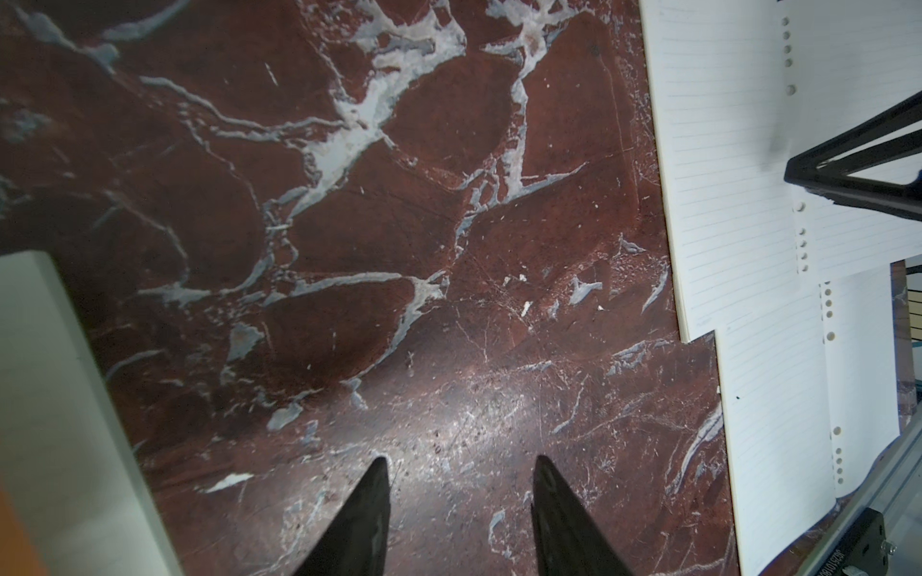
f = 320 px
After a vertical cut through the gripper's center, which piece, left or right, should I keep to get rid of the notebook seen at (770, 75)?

left

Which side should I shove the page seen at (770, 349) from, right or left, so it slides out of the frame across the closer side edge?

left

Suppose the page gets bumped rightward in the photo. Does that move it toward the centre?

no

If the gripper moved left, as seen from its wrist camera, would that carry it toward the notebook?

no

